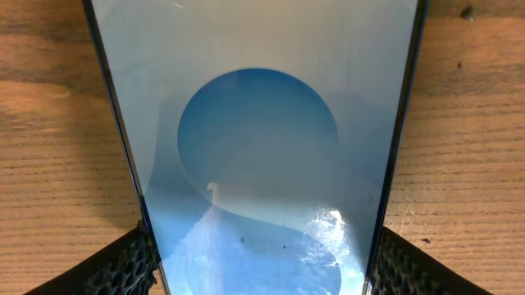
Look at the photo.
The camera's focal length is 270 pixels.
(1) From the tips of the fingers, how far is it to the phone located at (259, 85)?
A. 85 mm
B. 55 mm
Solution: B.
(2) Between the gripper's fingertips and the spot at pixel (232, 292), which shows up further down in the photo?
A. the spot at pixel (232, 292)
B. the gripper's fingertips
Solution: A.
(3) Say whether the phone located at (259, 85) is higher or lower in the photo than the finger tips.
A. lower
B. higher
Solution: B.
